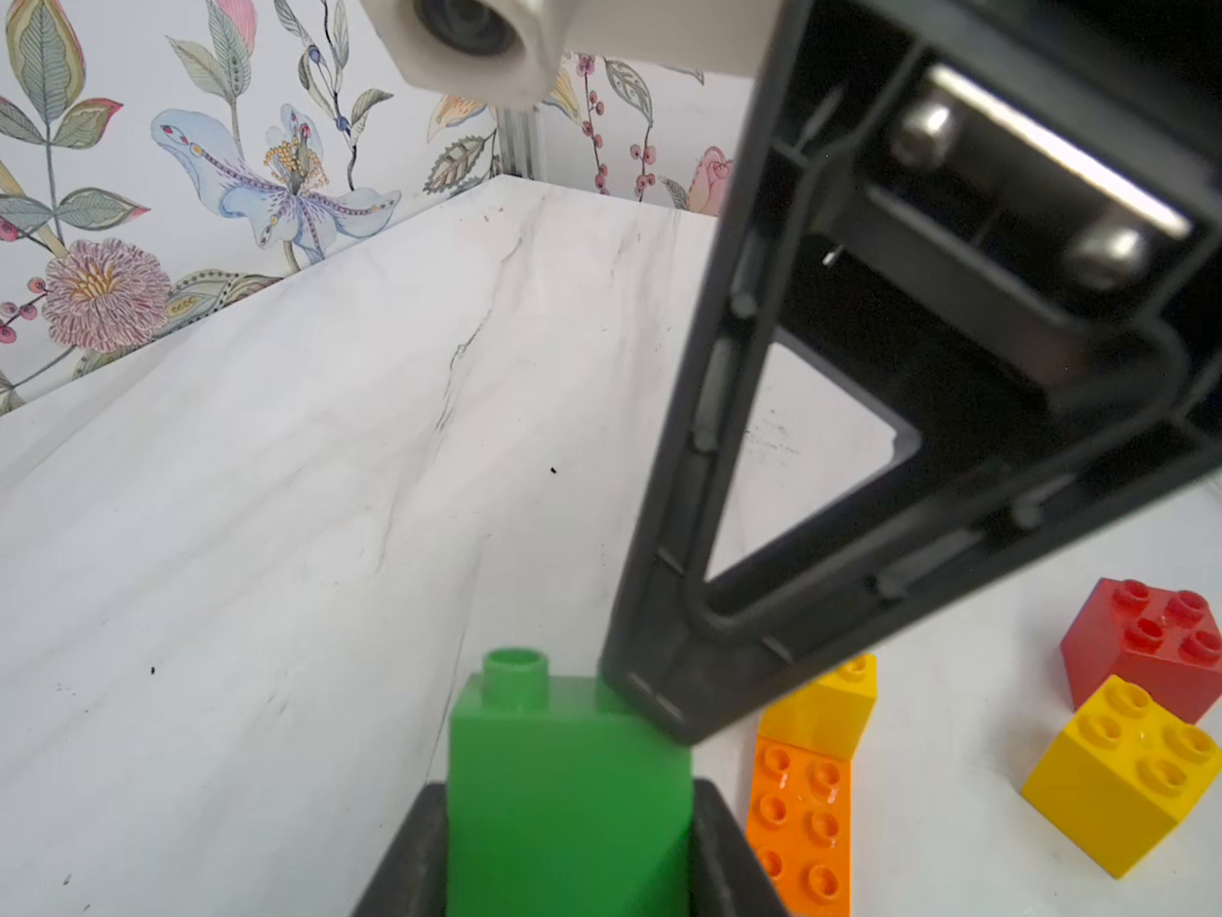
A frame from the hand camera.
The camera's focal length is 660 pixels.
To reach the yellow brick at 1120,775, which way would the small green studded plastic brick at 600,824 need to slide across the image, right or left?
=> Right.
which direction in depth does the yellow brick at 1120,775 travel to get to the small green studded plastic brick at 600,824: farther from the camera or closer to it?
=> Closer.
